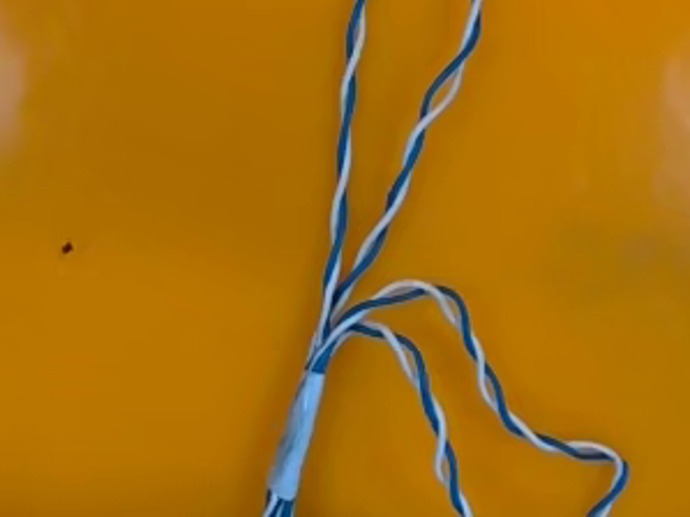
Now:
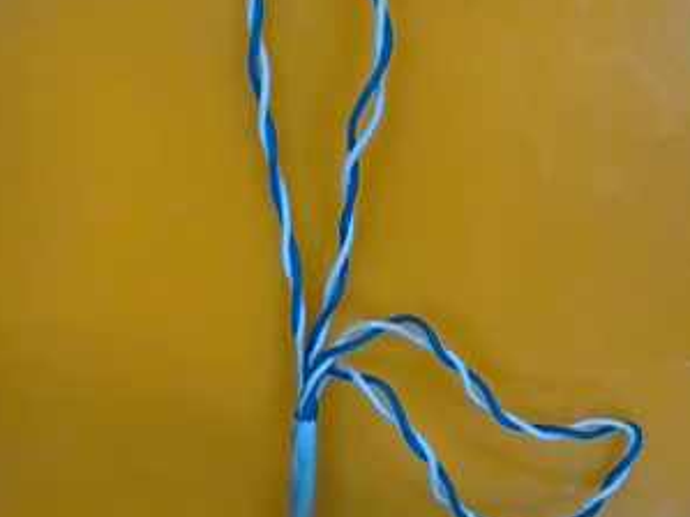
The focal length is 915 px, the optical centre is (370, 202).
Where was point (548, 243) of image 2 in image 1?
[342, 471]
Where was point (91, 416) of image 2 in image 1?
out of view
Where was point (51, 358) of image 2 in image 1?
out of view
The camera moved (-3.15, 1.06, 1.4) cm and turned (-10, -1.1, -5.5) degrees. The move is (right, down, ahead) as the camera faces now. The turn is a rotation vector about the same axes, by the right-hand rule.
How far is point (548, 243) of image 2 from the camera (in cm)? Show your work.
Same point in image 1: (342, 471)
Lens distortion: small
With the camera's turn undone = (342, 471) rotated by (10, 1.1, 5.5) degrees = (343, 302)
Disparity in x = 343 - 548 = -205 px
Pixels from centre = 343 - 370 = -27 px
Depth = (focal length * move right - pixels from centre * move ahead) / disparity = (915 * (-3.15) - (-27) * 1.4) / (-205) = (-2882.25 - (-37.8)) / (-205) = -2844.45 / (-205) = 13.9 cm
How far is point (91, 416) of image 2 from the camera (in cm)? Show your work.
Same point in image 1: out of view, so can't triangulate
Depth: about 14.3 cm
